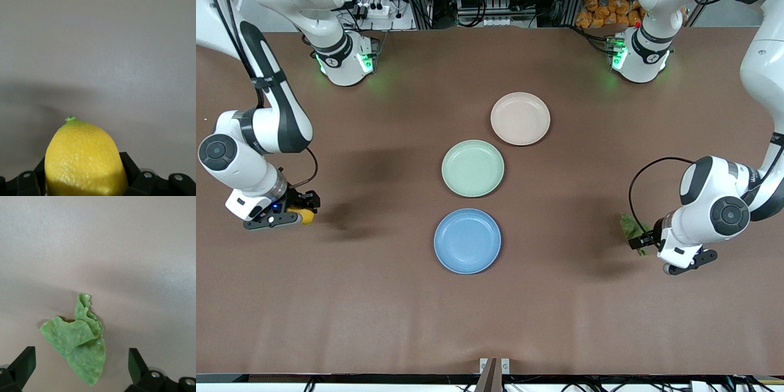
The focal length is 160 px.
How far does the lettuce @ (79, 340) lie from the point of view of this shot? A rough figure will do. Reply in plain English. -> The estimated depth of the lettuce @ (79, 340) from the camera is 0.23 meters.
